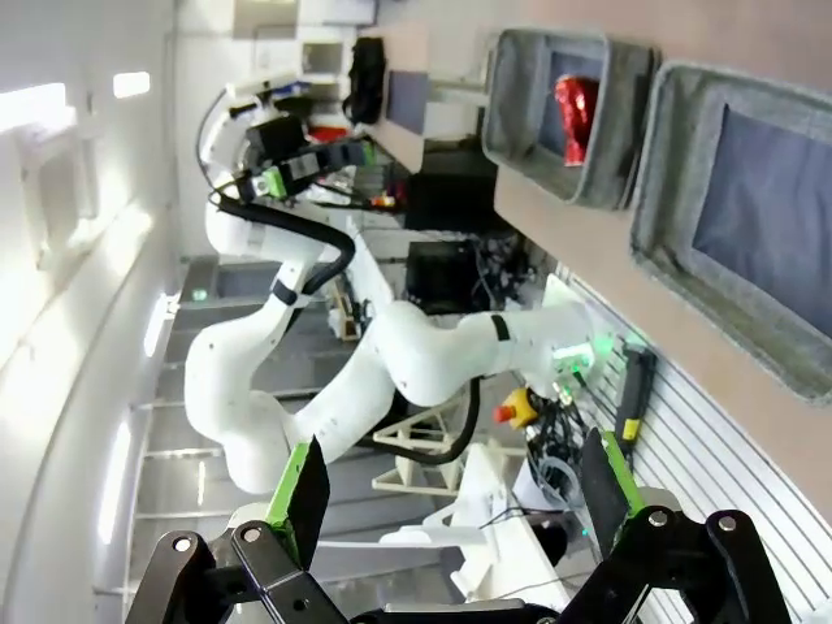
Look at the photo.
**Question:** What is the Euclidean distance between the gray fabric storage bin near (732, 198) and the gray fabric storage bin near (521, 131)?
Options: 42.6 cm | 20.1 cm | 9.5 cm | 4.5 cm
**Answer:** 42.6 cm

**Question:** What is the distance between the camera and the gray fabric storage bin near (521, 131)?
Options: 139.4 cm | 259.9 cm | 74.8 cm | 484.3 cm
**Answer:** 74.8 cm

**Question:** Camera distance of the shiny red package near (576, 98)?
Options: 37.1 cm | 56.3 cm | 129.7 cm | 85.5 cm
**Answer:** 56.3 cm

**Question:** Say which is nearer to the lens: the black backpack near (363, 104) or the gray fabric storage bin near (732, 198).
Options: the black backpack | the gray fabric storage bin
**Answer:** the gray fabric storage bin

